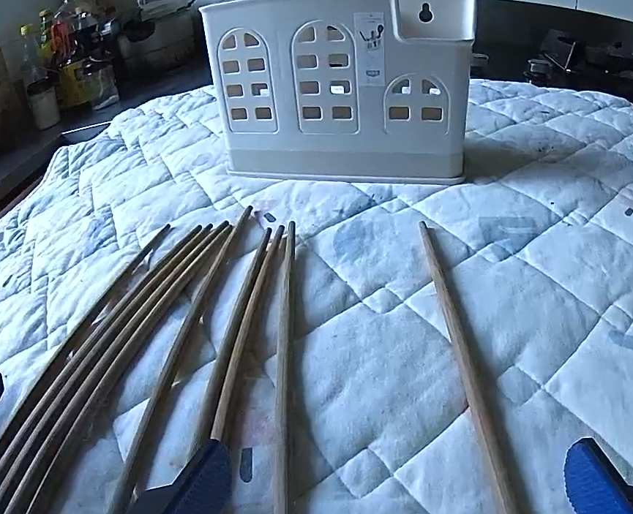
[request] Seen from the camera, which is farther off, pixel column 330, row 247 or pixel column 611, row 69?
[reply] pixel column 611, row 69
[request] More than 0.1 metres between the camera and pixel column 314, row 327? Write 1 for yes and 0 for no.
[reply] 1
[request] What's the distance from my viewpoint to pixel column 534, row 153? In meters, please.
[reply] 0.357 metres
[request] How much is the distance from pixel column 286, row 238 to pixel column 290, row 493? In meters, please.
[reply] 0.165 metres
[request] How far back from pixel column 286, row 238 is pixel column 138, row 197 along the optical axis? In meters, please.
[reply] 0.093 metres
